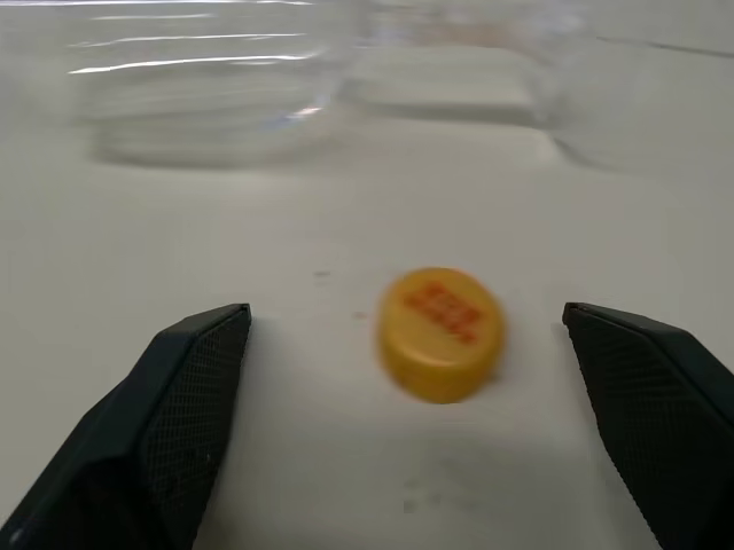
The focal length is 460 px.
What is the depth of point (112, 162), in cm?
15.1
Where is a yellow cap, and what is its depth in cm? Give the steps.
Pixel: (442, 331)
Endpoints: (440, 268), (440, 402)
Apparent span = 402 - 268 = 134 px
Real span ≈ 2.8 cm
Distance from the camera = focal length · real span / apparent span = 460 · 2.8 / 134 = 9.6 cm
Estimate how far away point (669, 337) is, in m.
0.07
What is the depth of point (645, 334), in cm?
7.5
